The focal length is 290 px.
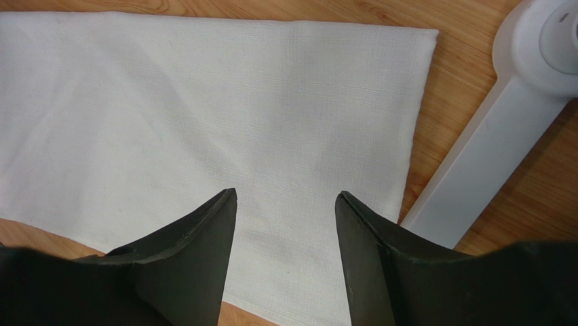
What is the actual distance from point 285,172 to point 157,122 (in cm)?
13.1

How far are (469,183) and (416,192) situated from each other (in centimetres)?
3.6

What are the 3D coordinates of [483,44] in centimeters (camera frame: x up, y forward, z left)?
(6.9, 17.1, -11.7)

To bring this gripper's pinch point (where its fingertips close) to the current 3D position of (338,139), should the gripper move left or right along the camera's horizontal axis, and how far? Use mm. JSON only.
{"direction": "right", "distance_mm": 39}

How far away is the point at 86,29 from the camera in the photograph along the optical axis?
0.278 meters

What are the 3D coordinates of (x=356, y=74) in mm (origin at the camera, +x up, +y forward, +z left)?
(59, 199, -48)

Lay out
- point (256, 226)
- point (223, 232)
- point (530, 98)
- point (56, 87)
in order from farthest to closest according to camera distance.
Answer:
point (56, 87)
point (256, 226)
point (530, 98)
point (223, 232)

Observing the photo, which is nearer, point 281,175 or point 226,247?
point 226,247

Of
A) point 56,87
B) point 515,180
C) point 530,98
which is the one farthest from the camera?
point 56,87

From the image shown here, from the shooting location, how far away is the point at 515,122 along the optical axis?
0.154 meters

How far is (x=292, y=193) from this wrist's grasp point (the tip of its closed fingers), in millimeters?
82

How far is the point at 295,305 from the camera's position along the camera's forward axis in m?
0.247

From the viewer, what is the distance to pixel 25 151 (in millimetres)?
344

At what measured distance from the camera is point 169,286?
69 millimetres

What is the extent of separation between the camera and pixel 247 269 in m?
0.259

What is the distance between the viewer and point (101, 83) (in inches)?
11.14

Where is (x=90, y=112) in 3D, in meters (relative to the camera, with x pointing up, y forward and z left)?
(0.049, 0.295, 0.198)

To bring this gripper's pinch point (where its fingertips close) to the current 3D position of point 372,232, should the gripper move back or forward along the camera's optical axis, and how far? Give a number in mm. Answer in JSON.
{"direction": "back", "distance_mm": 60}

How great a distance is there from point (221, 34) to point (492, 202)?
225 mm

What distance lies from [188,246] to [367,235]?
0.052 m

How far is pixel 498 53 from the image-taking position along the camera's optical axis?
0.160 meters

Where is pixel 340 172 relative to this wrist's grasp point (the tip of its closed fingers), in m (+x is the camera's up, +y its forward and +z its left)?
(0.009, 0.065, -0.041)

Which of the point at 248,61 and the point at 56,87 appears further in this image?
the point at 56,87

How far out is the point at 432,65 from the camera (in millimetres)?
182

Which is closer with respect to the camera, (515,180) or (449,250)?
(449,250)

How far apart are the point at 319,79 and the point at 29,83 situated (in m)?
0.328

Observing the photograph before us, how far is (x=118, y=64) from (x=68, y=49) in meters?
0.068
